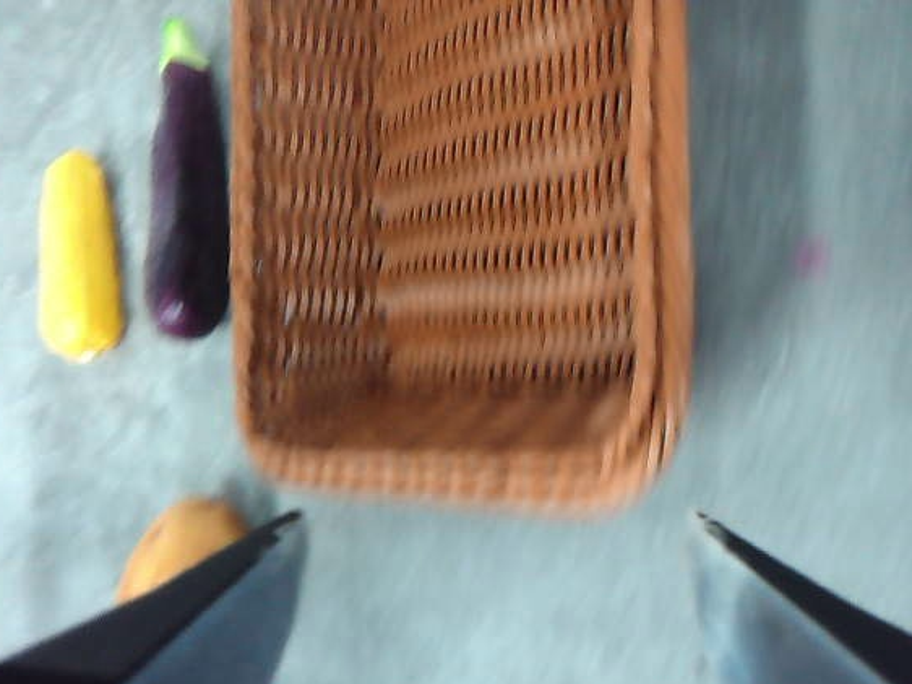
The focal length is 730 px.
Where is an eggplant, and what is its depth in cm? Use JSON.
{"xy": [189, 252], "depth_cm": 38.2}
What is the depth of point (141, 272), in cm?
45.9
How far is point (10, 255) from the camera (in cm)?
56.2
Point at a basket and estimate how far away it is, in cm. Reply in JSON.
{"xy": [461, 268], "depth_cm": 29.8}
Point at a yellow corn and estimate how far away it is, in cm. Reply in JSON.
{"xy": [80, 291], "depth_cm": 45.0}
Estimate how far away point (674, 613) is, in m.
0.258
